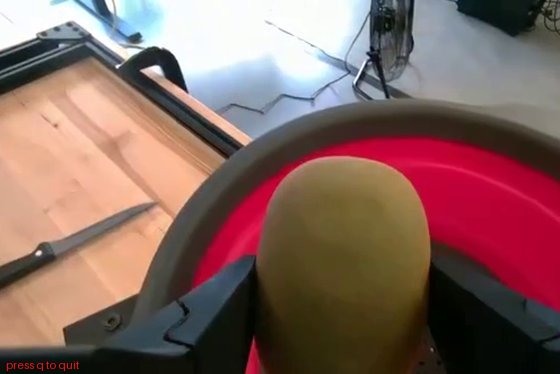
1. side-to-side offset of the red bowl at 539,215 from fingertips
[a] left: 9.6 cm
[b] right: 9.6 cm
[b] right: 9.6 cm
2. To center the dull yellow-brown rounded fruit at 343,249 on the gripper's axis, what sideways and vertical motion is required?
left: 0.2 cm; up: 1.5 cm
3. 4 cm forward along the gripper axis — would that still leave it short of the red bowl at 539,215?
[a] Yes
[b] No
[a] Yes
